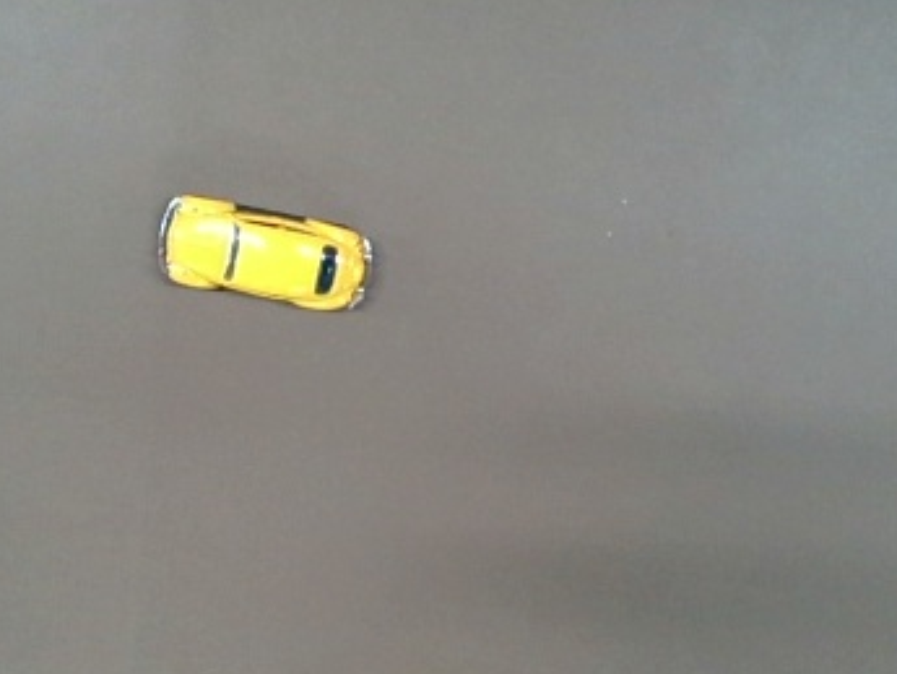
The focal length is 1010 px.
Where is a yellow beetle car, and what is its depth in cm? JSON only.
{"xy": [297, 261], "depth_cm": 52.0}
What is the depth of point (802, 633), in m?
0.59
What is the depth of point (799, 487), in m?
0.58
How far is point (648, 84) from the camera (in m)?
0.53
